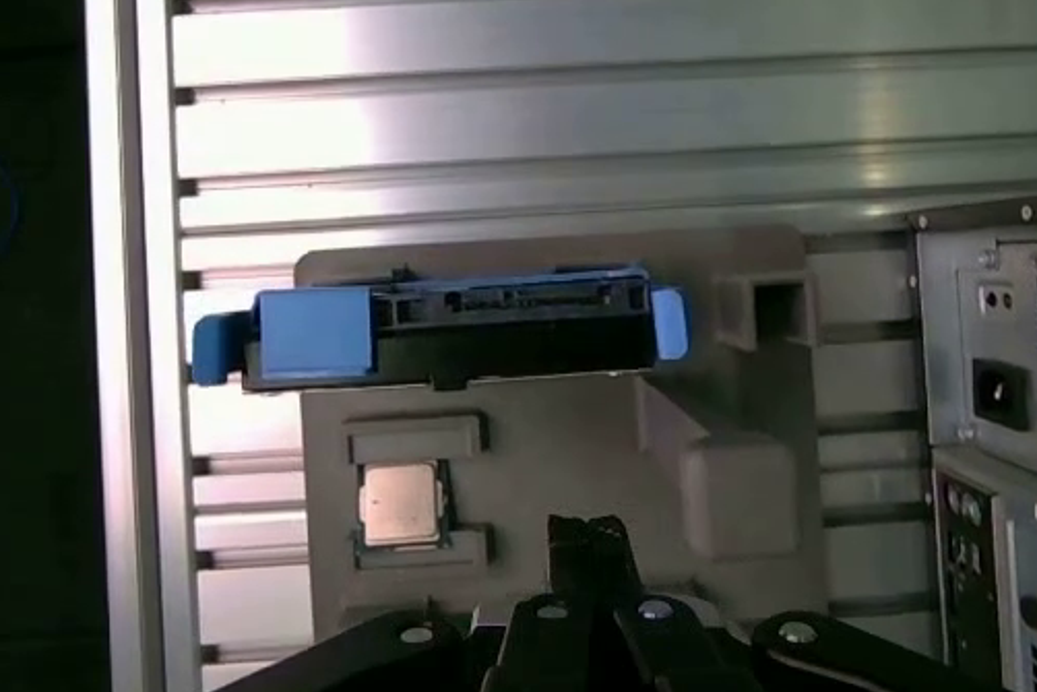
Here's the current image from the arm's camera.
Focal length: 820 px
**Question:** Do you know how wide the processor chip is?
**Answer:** 3 centimeters.

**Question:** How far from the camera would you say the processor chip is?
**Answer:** 33 centimeters.

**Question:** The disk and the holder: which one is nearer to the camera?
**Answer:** The disk.

